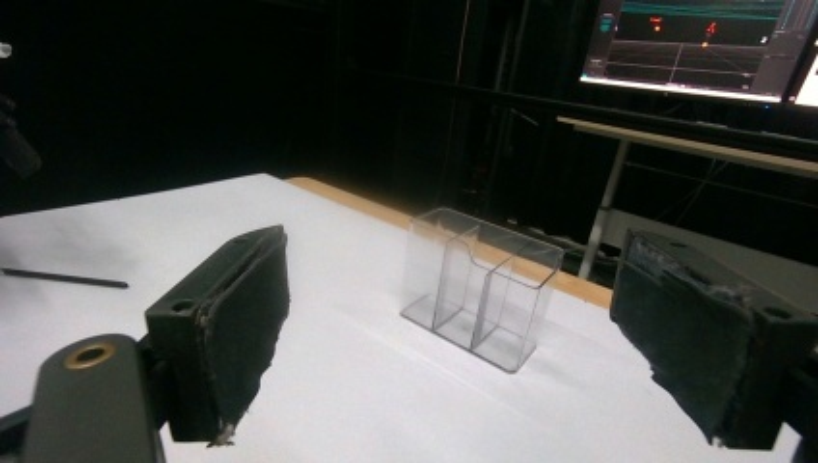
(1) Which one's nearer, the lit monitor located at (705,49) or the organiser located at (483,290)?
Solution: organiser
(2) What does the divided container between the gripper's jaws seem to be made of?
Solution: It seems to be made of clear plastic.
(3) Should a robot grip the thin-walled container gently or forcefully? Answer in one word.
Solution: Gently
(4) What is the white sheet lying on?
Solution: The white sheet is lying on a wooden-looking table.
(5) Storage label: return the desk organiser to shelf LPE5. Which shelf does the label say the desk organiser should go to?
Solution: Shelf LPE5
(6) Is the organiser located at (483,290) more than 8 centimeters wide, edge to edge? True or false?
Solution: true
